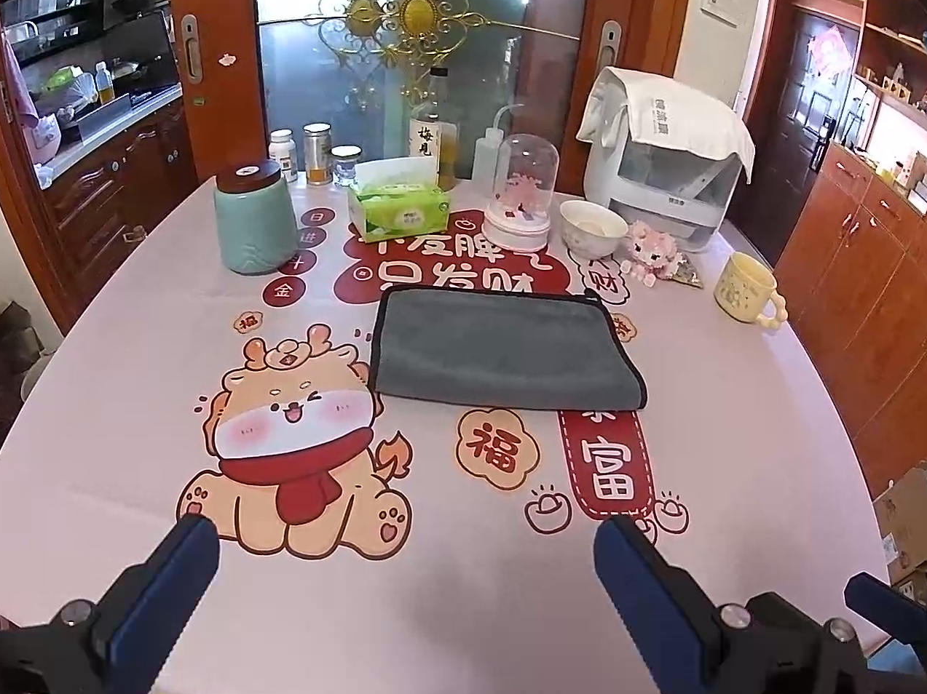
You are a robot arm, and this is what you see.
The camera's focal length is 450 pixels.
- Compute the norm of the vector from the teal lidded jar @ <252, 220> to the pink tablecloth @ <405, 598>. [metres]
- approximately 0.467 metres
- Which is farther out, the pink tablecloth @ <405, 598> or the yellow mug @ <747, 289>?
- the yellow mug
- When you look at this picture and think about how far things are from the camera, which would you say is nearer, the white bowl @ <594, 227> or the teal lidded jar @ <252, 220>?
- the teal lidded jar
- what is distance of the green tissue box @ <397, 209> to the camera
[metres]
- approximately 0.602 metres
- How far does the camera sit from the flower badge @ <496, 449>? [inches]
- approximately 16.3 inches
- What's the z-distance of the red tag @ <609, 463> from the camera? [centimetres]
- approximately 40.5 centimetres
